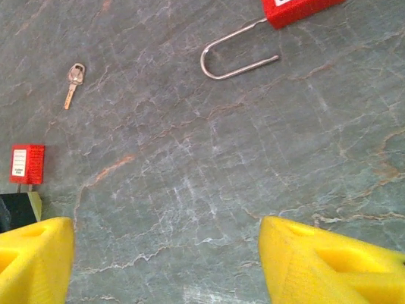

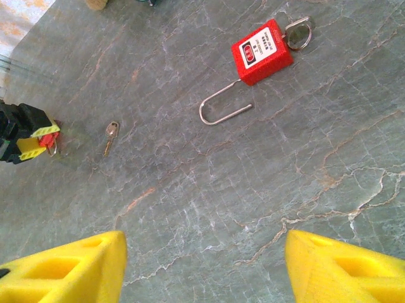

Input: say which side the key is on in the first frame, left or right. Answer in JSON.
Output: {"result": "left"}
